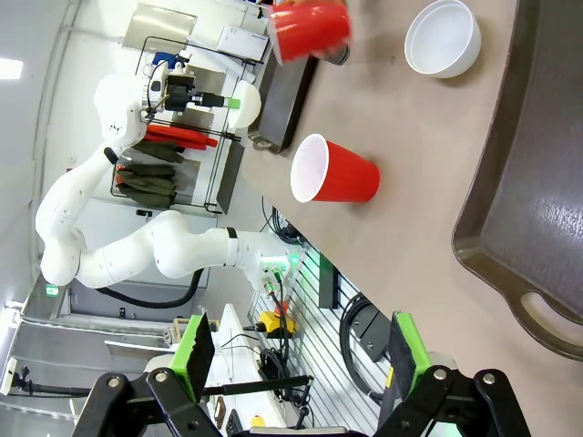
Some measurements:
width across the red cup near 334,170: 8 cm
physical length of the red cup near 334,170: 13 cm
